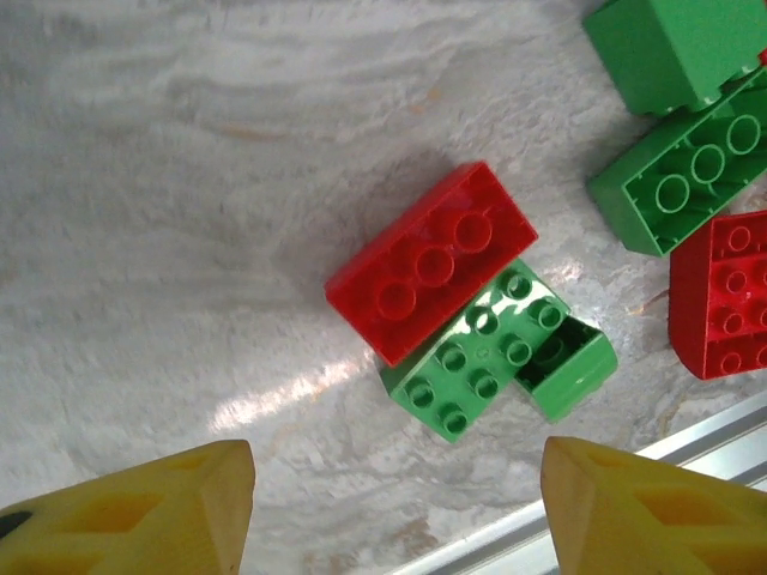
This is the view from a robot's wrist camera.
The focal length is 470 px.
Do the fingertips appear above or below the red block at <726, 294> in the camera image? below
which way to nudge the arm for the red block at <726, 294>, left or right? right
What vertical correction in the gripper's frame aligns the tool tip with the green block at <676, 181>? 36 millimetres up
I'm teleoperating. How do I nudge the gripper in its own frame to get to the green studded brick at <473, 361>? 27 millimetres right, 20 millimetres down, 66 millimetres forward
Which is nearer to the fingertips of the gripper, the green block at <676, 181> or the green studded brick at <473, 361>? the green studded brick
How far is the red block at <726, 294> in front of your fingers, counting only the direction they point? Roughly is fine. about 89 millimetres
